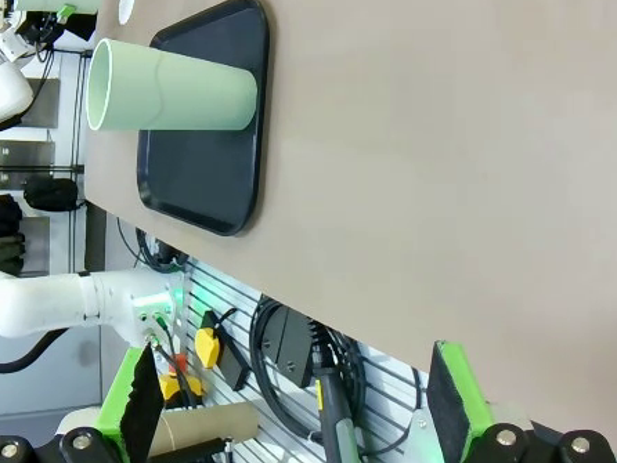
[request] 1 inch wide hole, the cup located at (143,87) pass or not
Answer in JSON.
[reply] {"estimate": false}
[request] Distance from camera: which is greater, the cup located at (143,87) or the black tray? Answer in JSON.
[reply] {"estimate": "black tray"}
[request] The cup located at (143,87) — real length? Measure in inches. Answer in JSON.
[reply] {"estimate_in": 6.8}
